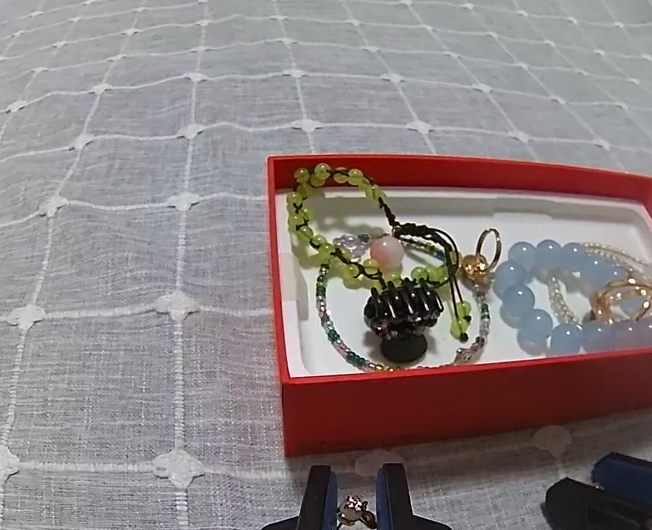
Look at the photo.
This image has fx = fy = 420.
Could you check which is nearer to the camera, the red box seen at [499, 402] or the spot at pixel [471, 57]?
The red box seen at [499, 402]
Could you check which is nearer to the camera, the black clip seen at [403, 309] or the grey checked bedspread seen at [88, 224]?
The black clip
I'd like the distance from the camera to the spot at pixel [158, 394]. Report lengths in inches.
7.0 inches
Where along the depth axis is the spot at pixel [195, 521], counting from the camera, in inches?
5.8 inches
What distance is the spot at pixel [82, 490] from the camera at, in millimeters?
149 millimeters
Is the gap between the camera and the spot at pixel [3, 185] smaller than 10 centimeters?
No
